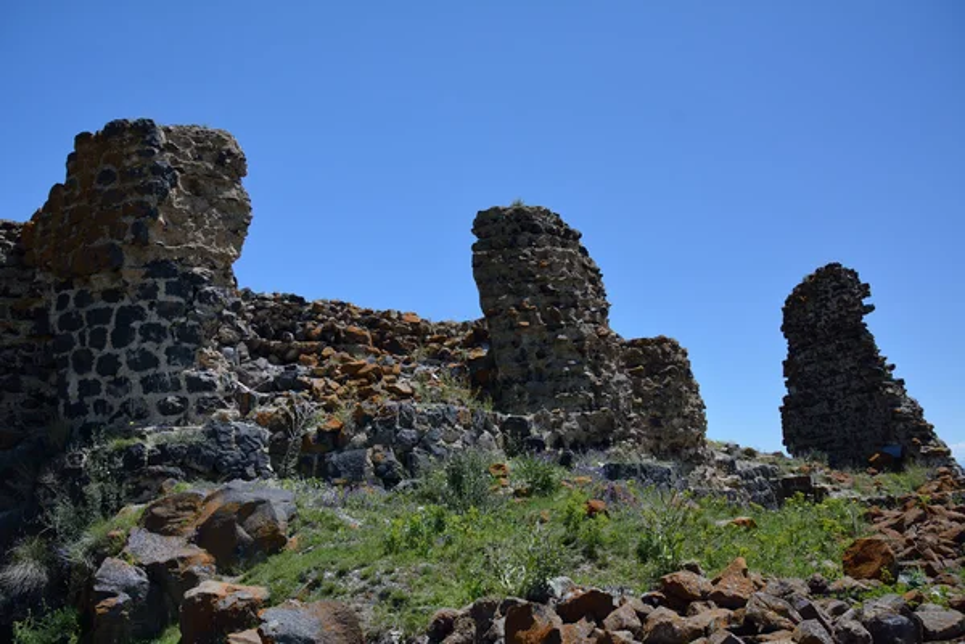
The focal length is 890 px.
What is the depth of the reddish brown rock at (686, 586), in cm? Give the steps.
Opposite edges: (660, 582), (711, 590)
Physical span ~ 31.3 cm
Span in pixels = sqrt((711 - 660)**2 + (590 - 582)**2) = 52 px
Distance from the camera = focal length * physical span / span in pixels = 890 * 31.3 / 52 = 535.7 cm
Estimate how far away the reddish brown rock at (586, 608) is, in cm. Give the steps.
Opposite edges: (557, 606), (616, 607)
Physical span ~ 35.4 cm
Span in pixels = sqrt((616 - 557)**2 + (607 - 606)**2) = 59 px
Distance from the camera = focal length * physical span / span in pixels = 890 * 35.4 / 59 = 534.0 cm
